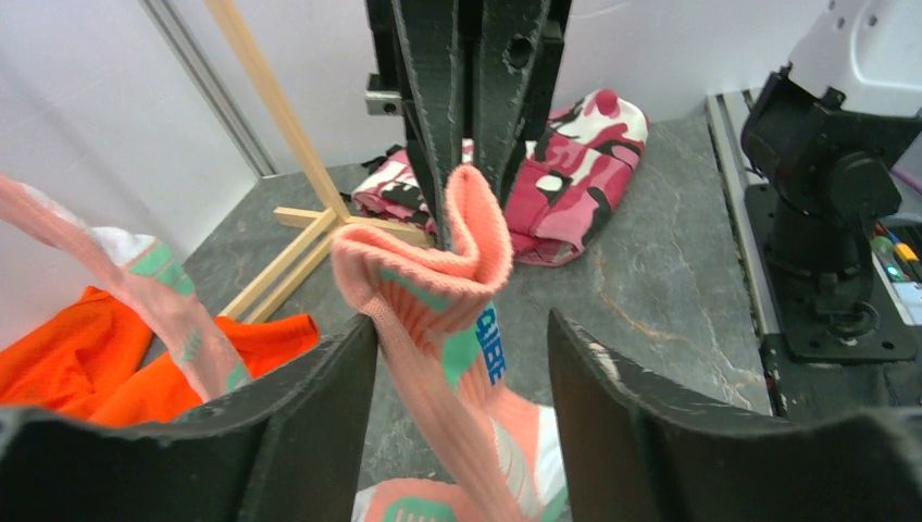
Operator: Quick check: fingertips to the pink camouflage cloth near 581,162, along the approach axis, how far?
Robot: 33 centimetres
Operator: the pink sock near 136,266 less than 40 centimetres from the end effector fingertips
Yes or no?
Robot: Yes
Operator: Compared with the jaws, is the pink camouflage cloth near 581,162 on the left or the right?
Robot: Right
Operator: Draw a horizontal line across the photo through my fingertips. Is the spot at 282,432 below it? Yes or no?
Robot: Yes
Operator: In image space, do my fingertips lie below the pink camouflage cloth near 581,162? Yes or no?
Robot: Yes
